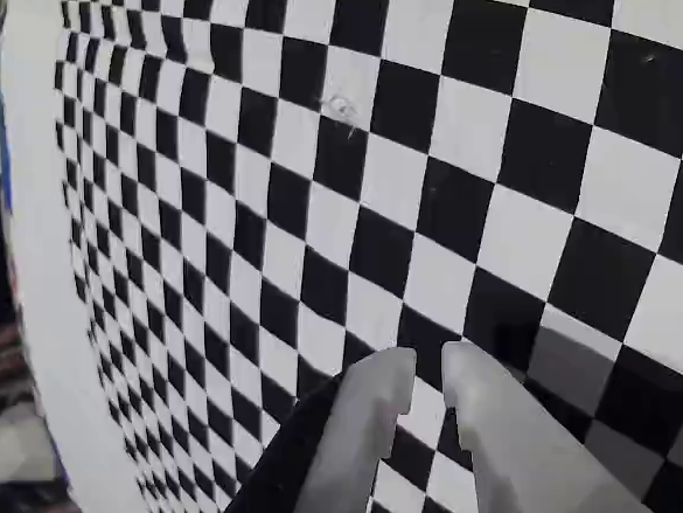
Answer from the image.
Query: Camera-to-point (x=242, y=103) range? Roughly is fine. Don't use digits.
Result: Eight inches.
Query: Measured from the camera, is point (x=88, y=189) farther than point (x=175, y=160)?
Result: Yes.
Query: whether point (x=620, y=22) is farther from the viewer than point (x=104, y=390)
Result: No.
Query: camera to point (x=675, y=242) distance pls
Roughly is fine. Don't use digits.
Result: Four inches.
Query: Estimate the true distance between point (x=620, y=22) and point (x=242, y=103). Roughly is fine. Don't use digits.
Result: Five inches.
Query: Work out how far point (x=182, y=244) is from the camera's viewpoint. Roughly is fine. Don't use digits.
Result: Ten inches.
